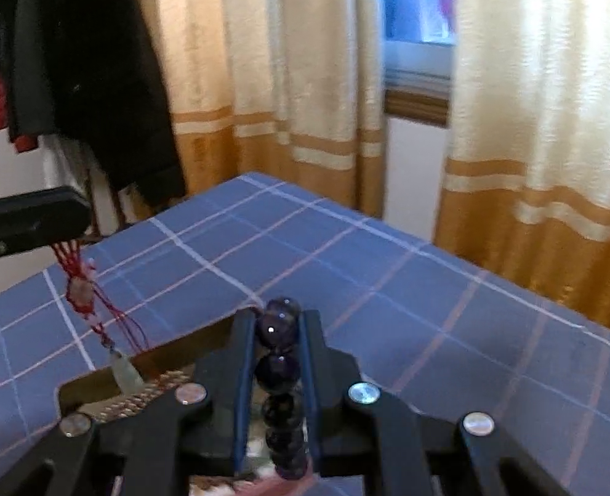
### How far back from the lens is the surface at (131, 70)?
Its depth is about 86.4cm.

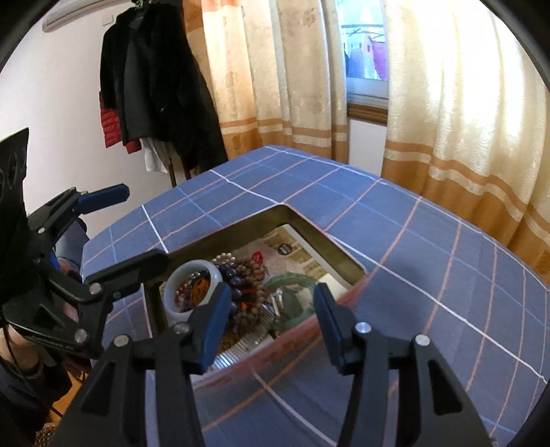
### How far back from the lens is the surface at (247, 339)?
Its depth is about 18.3cm.

